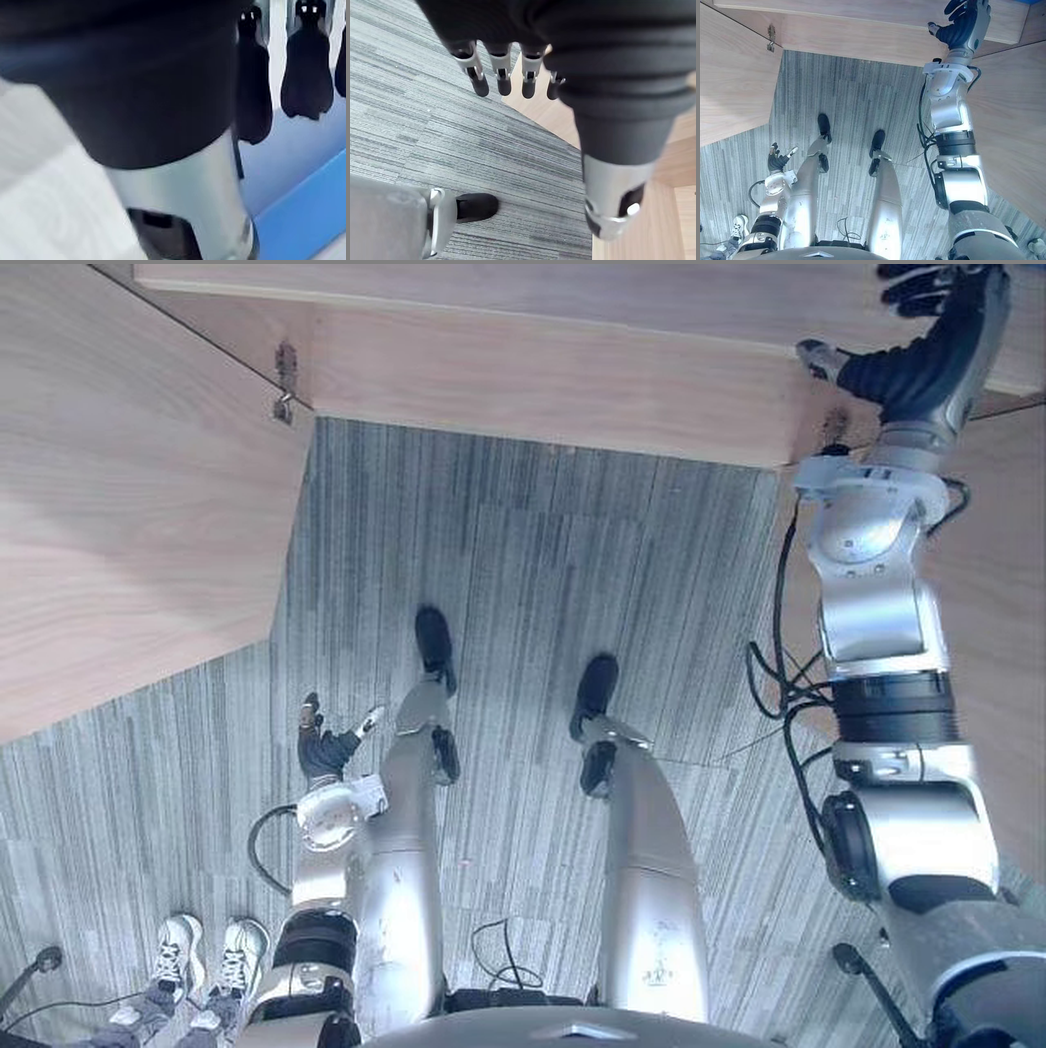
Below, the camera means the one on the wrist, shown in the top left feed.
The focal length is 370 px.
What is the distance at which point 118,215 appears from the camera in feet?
1.393

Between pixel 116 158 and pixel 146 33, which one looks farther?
pixel 116 158

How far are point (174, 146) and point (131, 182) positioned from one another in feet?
0.049

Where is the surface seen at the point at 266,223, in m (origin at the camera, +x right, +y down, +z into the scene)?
(0.041, 0.041, 0.162)

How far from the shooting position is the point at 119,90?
0.063m

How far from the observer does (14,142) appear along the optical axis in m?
0.428

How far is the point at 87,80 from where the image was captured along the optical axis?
0.202 feet

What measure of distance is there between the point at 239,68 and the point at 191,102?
5.4cm

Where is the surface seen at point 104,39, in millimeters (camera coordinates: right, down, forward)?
(-10, -13, 55)

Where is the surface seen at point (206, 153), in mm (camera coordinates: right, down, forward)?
(7, 5, 79)

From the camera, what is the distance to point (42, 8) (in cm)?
5.6

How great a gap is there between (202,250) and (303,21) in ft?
0.301

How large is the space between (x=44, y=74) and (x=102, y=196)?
373 mm

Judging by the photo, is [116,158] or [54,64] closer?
[54,64]

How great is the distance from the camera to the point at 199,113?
0.232 ft

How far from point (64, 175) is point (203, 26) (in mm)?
394

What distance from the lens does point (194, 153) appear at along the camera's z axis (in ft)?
0.254

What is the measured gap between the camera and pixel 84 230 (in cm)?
43.4

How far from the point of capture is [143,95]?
0.064 metres
